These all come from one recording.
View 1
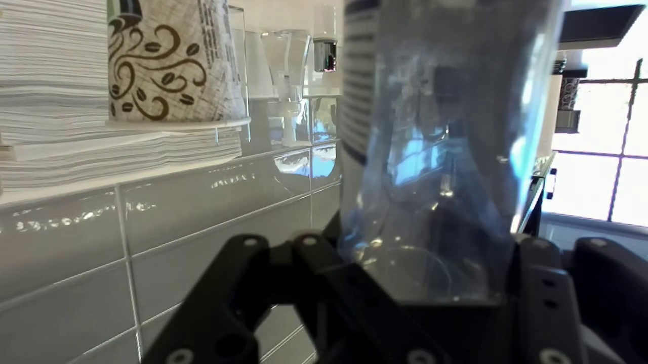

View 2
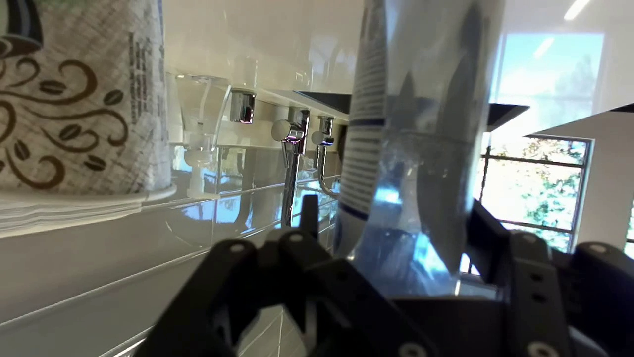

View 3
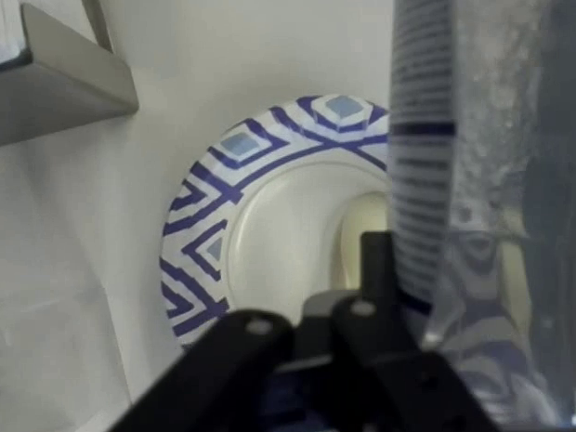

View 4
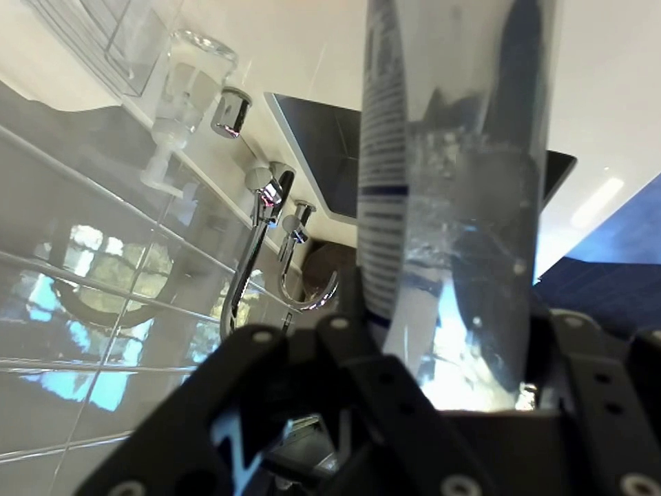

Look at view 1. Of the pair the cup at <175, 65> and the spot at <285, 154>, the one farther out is the spot at <285, 154>.
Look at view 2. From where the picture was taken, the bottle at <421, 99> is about 12.9 cm away.
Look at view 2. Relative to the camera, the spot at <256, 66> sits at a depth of 42.3 cm.
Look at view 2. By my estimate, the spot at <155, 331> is 8.2 cm from the camera.
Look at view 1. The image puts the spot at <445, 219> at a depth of 12.8 cm.
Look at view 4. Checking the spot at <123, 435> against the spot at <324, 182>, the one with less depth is the spot at <123, 435>.
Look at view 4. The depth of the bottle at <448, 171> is 12.4 cm.
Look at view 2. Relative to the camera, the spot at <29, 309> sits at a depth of 41.3 cm.
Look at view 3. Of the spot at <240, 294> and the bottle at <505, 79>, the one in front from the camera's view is the bottle at <505, 79>.
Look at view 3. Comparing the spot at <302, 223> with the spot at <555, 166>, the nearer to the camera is the spot at <555, 166>.
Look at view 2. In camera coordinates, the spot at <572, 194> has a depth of 429.5 cm.
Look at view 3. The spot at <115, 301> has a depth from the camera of 35.1 cm.
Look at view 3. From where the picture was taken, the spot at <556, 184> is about 12.5 cm away.
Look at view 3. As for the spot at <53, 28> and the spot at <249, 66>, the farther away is the spot at <249, 66>.
